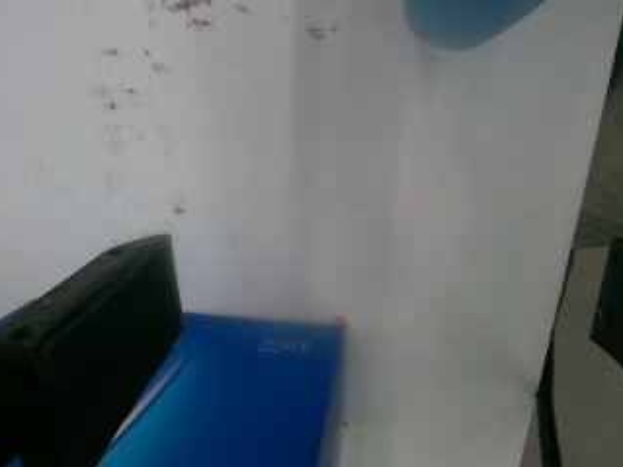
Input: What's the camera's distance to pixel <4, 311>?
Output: It's 355 millimetres away.
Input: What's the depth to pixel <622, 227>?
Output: Looks like 346 millimetres.
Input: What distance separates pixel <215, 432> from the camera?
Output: It's roughly 217 millimetres from the lens.
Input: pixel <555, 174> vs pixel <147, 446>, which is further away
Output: Pixel <555, 174>.
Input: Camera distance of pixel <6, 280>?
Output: I'd say 343 millimetres.
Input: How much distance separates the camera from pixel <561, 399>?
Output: Roughly 1019 millimetres.
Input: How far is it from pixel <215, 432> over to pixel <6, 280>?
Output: That's roughly 234 millimetres.
